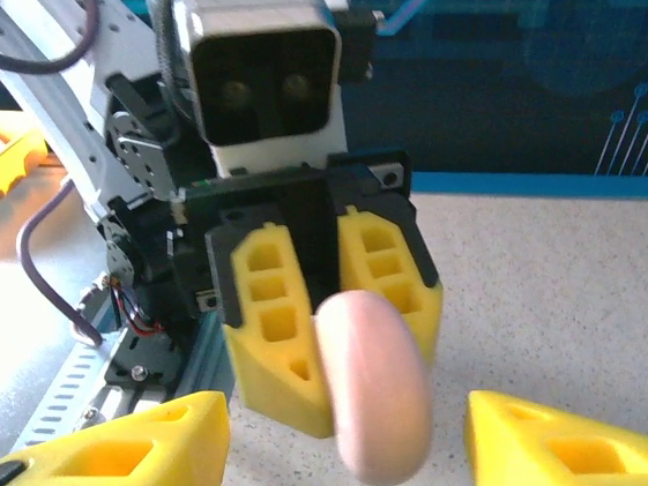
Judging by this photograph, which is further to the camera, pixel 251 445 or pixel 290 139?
pixel 251 445

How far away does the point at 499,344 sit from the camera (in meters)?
0.444

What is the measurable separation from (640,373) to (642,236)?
0.764ft

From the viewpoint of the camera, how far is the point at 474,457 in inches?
3.42

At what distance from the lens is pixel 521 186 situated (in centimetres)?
69.3

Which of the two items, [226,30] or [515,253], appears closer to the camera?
[226,30]

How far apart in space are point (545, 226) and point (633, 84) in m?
0.242

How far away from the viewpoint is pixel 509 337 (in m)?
0.450

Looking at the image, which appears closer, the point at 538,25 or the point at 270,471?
the point at 270,471

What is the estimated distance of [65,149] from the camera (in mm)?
368

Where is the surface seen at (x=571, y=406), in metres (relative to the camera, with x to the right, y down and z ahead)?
(0.218, 0.145, 0.388)

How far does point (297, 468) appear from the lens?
35.8 cm

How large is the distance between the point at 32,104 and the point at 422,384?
38.0cm

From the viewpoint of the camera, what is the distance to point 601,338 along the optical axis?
1.456ft

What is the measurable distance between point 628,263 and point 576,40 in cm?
29.8

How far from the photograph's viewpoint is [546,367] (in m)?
0.420

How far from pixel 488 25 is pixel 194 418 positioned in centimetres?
63.7

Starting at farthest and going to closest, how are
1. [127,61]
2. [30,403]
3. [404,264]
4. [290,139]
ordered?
1. [30,403]
2. [127,61]
3. [290,139]
4. [404,264]

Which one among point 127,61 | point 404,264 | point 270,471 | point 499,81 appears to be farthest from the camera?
point 499,81

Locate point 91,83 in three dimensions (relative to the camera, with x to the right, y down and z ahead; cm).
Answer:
(-13.8, -9.5, 27.3)

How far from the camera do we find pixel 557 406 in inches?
15.29

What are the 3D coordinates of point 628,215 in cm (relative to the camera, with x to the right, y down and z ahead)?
(41.8, -3.8, 60.1)

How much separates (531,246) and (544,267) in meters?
0.038
